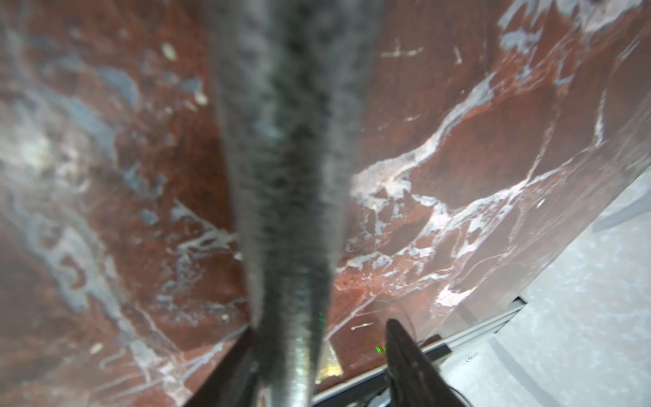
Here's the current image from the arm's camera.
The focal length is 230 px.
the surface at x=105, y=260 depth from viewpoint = 5.6 centimeters.
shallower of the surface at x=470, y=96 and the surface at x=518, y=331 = The surface at x=470, y=96.
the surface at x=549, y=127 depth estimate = 11.2 centimeters.
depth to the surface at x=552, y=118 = 10.9 centimeters.
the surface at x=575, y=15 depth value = 7.9 centimeters.
